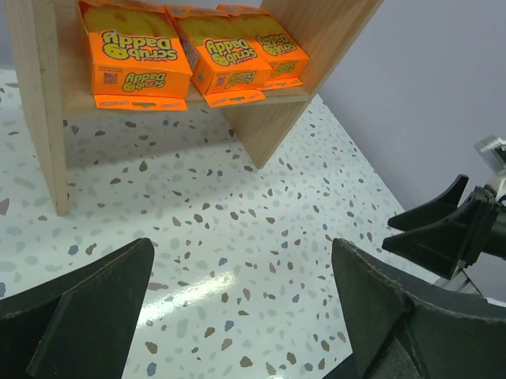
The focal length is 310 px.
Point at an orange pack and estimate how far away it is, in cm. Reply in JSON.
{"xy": [137, 63], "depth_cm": 32.2}
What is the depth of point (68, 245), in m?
0.43
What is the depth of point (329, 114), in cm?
93.7
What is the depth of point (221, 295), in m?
0.49
